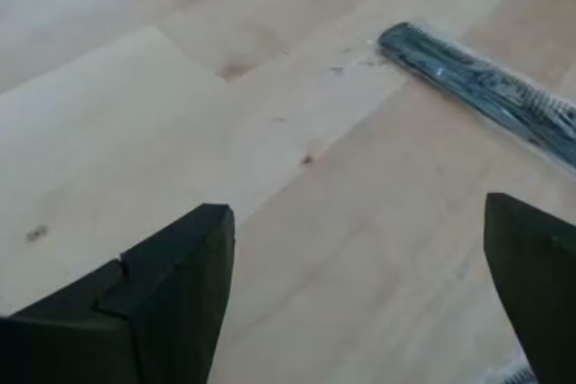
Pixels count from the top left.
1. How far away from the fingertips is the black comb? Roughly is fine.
It's 5 inches.
